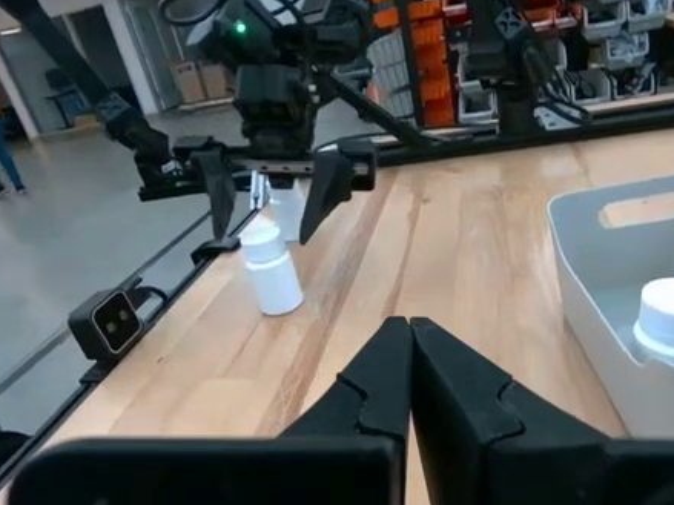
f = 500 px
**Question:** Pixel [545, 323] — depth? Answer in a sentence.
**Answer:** Measured from the camera, pixel [545, 323] is 346 mm away.

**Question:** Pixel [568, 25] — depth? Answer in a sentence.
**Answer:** Measured from the camera, pixel [568, 25] is 1975 mm away.

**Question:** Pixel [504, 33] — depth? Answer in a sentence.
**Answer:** Measured from the camera, pixel [504, 33] is 624 mm away.

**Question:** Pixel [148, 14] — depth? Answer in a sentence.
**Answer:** Measured from the camera, pixel [148, 14] is 4710 mm away.

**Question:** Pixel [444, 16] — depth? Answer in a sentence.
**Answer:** Measured from the camera, pixel [444, 16] is 2386 mm away.

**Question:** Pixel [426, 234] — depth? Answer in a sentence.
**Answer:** Measured from the camera, pixel [426, 234] is 514 mm away.

